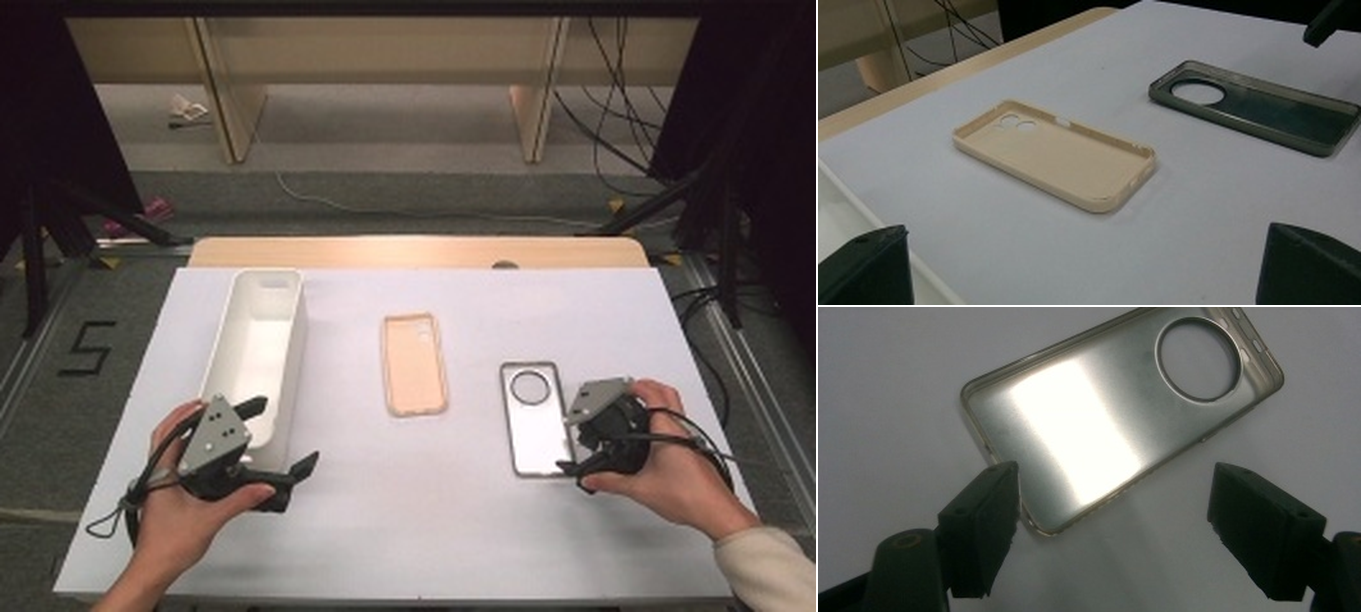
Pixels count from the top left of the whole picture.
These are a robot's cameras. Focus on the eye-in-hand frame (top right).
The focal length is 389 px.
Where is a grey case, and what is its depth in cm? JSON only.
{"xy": [1254, 106], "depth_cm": 35.6}
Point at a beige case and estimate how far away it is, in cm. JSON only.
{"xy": [1059, 154], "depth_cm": 32.5}
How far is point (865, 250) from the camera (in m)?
0.078
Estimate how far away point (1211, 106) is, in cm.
36.0
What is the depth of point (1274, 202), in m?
0.268
